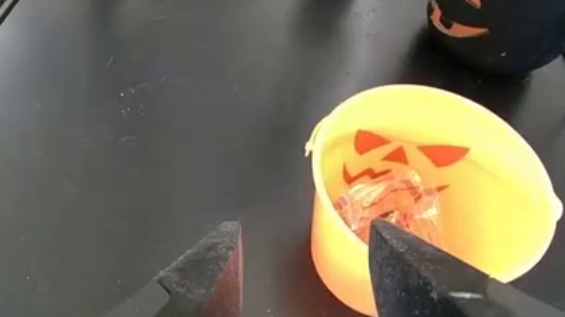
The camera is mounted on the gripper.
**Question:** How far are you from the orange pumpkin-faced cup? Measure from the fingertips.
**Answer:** About 9.8 inches

